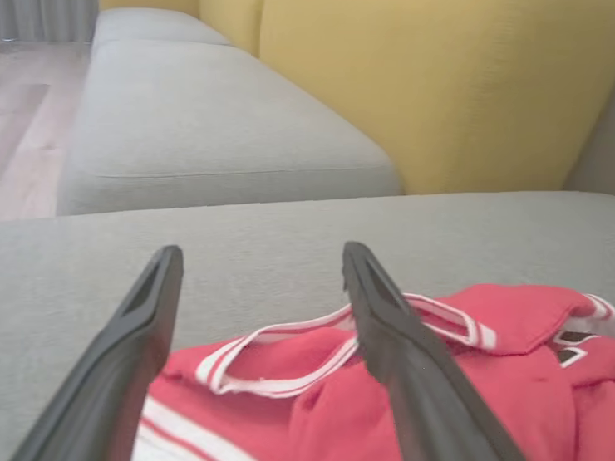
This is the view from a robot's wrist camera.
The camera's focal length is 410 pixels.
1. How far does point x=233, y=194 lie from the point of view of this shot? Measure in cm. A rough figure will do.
It's roughly 60 centimeters from the lens.
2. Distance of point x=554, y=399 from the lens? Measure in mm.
It's roughly 177 millimeters from the lens.
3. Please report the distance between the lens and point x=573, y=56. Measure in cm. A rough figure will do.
Looks like 65 centimeters.
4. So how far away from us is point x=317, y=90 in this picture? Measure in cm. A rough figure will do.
It's 109 centimeters away.
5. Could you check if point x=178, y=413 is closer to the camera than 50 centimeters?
Yes
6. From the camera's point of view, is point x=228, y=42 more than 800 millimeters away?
Yes
